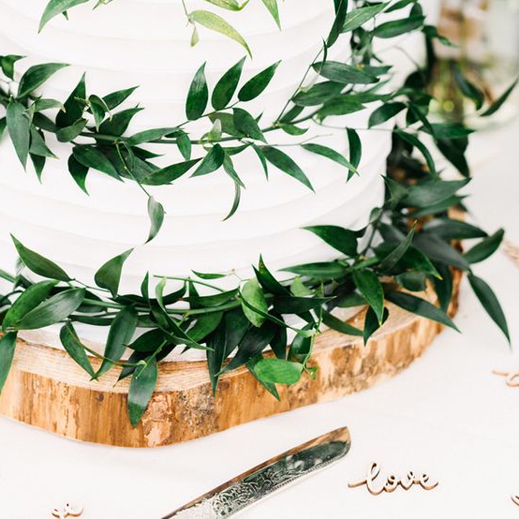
Operator: I'm curious how long the word 'love' decoration at (392, 481) is. Give it in cm. Don't use digits.
Robot: Five centimetres
